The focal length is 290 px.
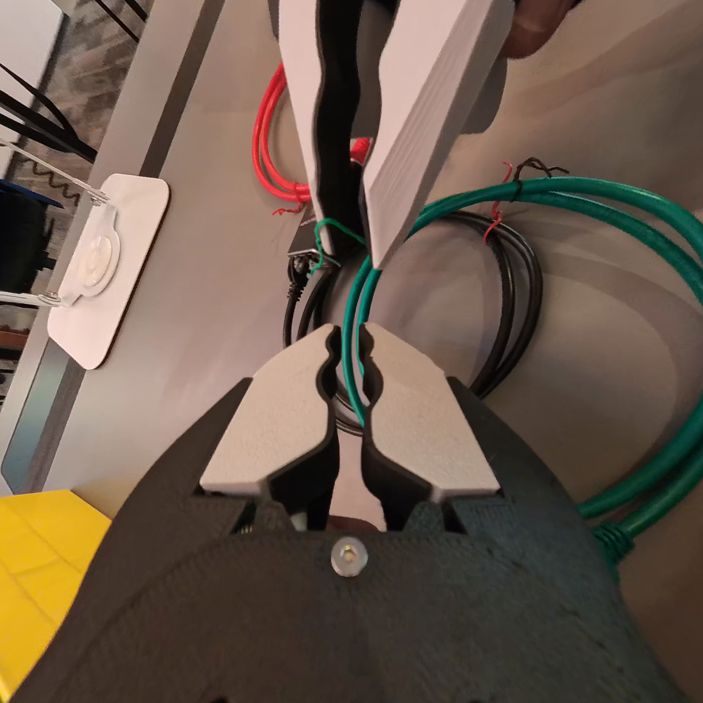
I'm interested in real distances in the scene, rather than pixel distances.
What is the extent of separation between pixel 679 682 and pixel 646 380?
114 mm

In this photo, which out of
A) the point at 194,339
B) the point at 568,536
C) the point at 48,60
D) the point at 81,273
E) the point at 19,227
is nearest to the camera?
the point at 568,536

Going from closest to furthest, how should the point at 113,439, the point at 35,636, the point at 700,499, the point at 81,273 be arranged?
the point at 700,499 → the point at 35,636 → the point at 113,439 → the point at 81,273

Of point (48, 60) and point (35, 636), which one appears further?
point (48, 60)

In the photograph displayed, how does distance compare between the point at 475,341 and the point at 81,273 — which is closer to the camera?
the point at 475,341

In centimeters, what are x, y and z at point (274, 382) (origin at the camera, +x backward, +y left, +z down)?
(-9.2, 2.4, 1.0)

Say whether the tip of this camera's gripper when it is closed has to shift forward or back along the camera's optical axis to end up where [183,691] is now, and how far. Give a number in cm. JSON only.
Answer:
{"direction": "back", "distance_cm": 10.6}

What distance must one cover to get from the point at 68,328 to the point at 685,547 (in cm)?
54.9

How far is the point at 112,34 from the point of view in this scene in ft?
8.140

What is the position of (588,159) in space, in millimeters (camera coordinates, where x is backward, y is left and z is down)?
(-154, -124, -100)

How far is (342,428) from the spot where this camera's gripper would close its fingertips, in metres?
0.068

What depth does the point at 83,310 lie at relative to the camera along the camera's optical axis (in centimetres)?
35.3

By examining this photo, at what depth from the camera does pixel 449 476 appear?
65mm

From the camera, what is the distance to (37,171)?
2613 mm

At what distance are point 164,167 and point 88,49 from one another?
13.310ft

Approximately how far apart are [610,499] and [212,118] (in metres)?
0.440

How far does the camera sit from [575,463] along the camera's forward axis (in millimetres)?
135

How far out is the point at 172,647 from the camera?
0.131ft

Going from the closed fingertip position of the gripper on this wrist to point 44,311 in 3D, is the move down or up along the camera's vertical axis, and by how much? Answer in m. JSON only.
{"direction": "up", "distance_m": 0.045}

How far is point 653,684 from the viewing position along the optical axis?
0.040m

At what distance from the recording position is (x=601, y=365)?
137 mm

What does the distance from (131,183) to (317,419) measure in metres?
0.438

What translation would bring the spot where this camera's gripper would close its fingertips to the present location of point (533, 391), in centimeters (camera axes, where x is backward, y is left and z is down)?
(-0.4, -9.0, 3.1)

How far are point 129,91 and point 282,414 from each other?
0.589 m

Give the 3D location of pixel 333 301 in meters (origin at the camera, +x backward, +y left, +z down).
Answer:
(-0.208, 0.013, -0.035)

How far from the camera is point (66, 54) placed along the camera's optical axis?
9.551 ft

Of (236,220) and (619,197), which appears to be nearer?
(619,197)
